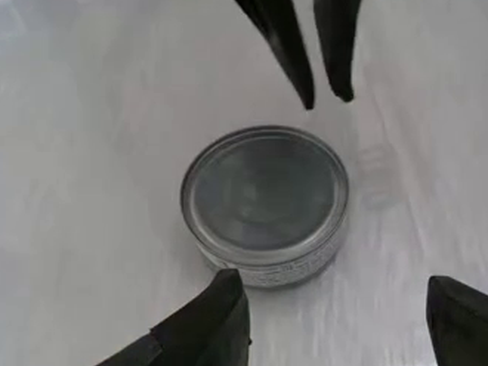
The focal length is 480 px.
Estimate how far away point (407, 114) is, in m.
0.320
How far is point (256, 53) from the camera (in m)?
0.359
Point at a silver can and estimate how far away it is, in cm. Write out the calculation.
Position in the image: (265, 185)
Opposite edges: (182, 206), (346, 206)
Apparent size = 346 - 182 = 164 px
Real size ≈ 8.2 cm
Depth = focal length · real size / apparent size = 480 · 8.2 / 164 = 24.0 cm
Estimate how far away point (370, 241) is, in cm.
26.8
